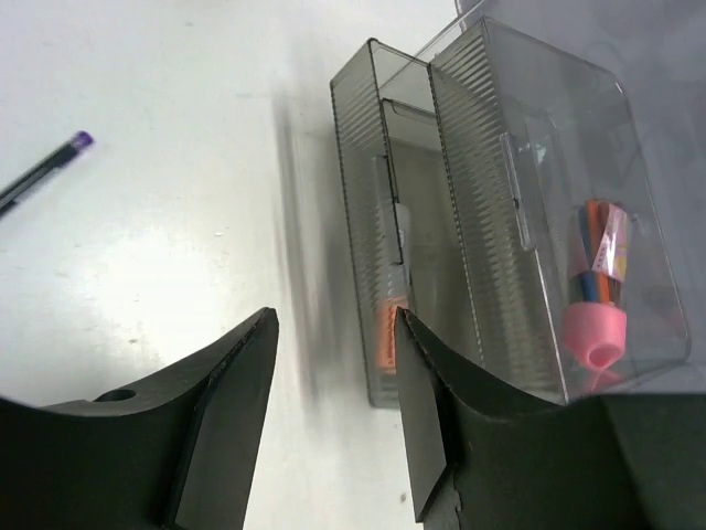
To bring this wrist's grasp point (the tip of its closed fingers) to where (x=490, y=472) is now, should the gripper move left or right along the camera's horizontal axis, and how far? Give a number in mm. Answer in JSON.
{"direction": "right", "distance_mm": 24}

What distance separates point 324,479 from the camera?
309 millimetres

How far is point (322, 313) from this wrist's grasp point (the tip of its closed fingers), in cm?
19.0

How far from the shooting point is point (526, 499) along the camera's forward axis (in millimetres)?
47

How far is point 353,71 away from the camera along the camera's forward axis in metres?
0.30

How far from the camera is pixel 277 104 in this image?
1.174ft

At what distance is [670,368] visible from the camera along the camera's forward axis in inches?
12.27

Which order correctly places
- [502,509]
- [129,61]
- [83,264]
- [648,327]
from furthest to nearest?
1. [648,327]
2. [129,61]
3. [83,264]
4. [502,509]

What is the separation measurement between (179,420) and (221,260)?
244 mm

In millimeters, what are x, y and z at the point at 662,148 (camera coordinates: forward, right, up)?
(383, 277, 110)

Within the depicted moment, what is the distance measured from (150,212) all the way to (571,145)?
0.34 m

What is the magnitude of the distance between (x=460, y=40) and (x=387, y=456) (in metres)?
0.31

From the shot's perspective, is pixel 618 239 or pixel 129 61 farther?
pixel 618 239

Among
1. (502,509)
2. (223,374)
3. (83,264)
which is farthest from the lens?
(83,264)

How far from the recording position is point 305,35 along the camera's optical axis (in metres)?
0.39

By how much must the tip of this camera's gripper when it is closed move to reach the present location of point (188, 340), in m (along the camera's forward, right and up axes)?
(0.126, -0.099, -0.027)

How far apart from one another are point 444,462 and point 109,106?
30.4 cm

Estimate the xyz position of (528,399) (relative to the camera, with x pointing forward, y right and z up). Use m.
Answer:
(0.075, 0.031, -0.022)

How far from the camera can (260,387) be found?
0.13m

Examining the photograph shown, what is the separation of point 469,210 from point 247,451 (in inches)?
7.94

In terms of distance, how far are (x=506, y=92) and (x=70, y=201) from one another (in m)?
0.28

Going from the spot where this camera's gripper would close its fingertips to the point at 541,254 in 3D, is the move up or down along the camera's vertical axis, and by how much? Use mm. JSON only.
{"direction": "up", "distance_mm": 26}

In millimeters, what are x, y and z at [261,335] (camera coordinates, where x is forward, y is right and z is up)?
(127, -27, -19)

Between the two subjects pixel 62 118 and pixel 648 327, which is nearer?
pixel 62 118

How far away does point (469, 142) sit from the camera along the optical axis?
269mm

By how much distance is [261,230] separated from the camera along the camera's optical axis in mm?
324
